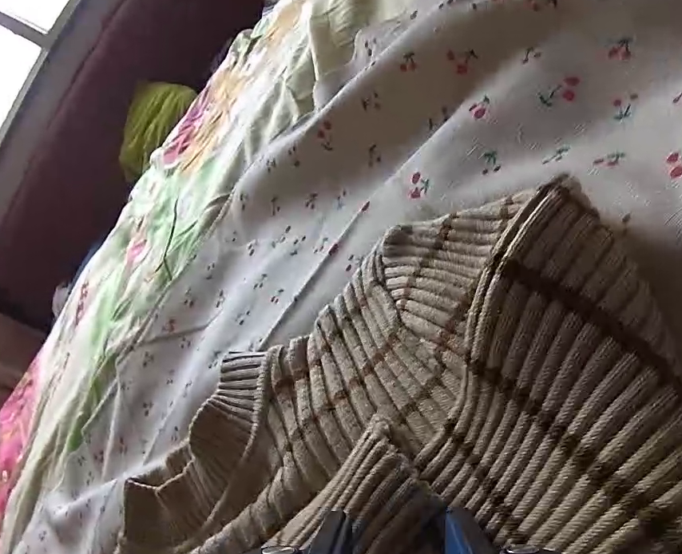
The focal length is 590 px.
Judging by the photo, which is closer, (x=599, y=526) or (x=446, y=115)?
(x=599, y=526)

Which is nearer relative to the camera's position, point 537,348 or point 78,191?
point 537,348

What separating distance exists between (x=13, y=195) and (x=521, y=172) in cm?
230.8

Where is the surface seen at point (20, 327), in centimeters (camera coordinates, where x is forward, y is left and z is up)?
(214.9, 129.2, -15.2)

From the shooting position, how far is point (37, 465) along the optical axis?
652mm

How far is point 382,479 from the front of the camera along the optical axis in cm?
15.1

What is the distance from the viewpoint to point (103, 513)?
15.31 inches

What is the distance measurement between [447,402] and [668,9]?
18.0 centimetres

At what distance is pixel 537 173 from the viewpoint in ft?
0.691

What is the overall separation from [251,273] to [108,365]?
226mm

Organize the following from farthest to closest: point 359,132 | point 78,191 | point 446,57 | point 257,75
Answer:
1. point 78,191
2. point 257,75
3. point 359,132
4. point 446,57

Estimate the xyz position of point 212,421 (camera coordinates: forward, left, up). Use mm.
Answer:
(286, 65, -70)

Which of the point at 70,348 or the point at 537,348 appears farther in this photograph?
the point at 70,348

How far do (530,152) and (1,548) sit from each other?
83.8 centimetres

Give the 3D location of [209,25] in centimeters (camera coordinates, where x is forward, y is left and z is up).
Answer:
(180.9, 43.7, 83.8)

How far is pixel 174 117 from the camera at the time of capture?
170.2 centimetres

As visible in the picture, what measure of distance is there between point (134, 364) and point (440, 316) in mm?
365

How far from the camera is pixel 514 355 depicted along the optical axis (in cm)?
14.1

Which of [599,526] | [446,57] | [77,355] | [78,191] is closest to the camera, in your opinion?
[599,526]

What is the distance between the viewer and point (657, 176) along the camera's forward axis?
0.161 m

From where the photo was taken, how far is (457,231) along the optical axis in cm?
21.8

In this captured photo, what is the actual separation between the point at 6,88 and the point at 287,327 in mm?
2313

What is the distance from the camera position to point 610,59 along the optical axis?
0.708ft
